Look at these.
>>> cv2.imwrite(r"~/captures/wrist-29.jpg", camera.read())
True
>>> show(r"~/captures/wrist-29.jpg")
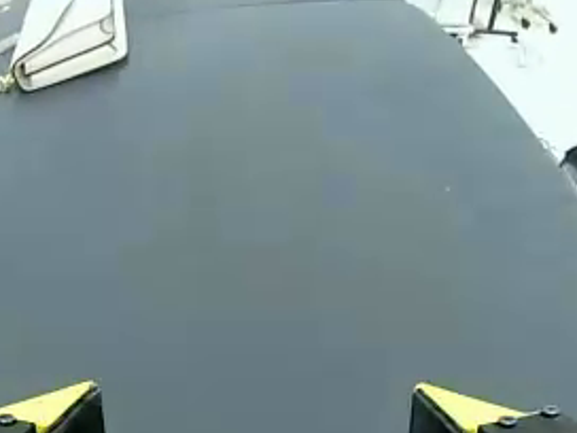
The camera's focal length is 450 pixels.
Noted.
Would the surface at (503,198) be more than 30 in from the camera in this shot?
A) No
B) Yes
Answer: A) No
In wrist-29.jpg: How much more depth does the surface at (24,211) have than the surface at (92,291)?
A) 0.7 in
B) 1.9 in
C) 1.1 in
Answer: B) 1.9 in
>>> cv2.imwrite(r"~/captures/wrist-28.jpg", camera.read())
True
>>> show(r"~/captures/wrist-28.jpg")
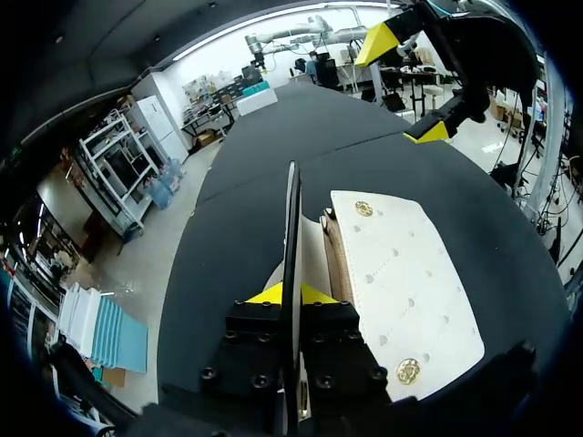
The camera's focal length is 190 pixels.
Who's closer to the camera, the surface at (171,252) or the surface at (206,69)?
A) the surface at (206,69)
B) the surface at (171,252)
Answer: B) the surface at (171,252)
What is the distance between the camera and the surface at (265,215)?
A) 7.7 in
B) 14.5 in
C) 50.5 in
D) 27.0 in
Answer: B) 14.5 in
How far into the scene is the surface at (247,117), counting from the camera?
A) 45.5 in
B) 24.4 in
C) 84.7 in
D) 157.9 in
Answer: A) 45.5 in
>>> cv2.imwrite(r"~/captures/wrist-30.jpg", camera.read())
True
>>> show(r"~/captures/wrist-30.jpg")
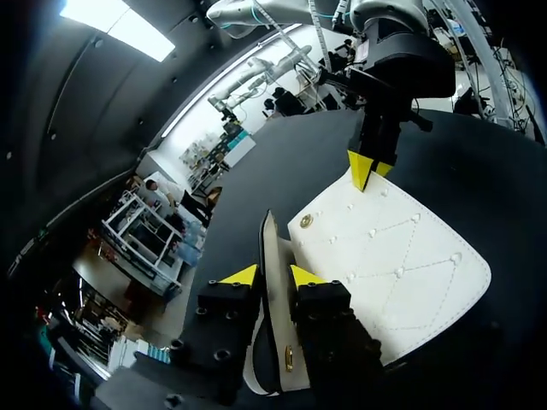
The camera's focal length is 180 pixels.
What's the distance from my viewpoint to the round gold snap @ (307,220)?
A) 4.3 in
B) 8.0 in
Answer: B) 8.0 in
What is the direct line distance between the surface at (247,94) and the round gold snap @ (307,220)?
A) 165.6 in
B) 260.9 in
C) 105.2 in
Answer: C) 105.2 in
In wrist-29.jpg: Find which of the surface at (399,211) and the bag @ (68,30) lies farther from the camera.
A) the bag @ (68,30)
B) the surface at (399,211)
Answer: A) the bag @ (68,30)
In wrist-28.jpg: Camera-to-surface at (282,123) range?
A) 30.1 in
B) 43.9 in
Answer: A) 30.1 in
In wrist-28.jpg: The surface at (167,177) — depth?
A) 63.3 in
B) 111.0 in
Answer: B) 111.0 in
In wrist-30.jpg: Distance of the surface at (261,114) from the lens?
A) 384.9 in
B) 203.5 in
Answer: B) 203.5 in
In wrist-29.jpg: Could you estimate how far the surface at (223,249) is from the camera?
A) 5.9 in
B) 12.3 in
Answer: B) 12.3 in
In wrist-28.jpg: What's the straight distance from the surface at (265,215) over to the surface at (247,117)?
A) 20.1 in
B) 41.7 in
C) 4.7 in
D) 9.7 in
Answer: B) 41.7 in
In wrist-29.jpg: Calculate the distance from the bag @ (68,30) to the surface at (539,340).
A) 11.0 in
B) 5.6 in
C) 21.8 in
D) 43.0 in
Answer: C) 21.8 in
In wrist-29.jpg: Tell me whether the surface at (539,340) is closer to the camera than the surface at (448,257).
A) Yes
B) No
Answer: A) Yes
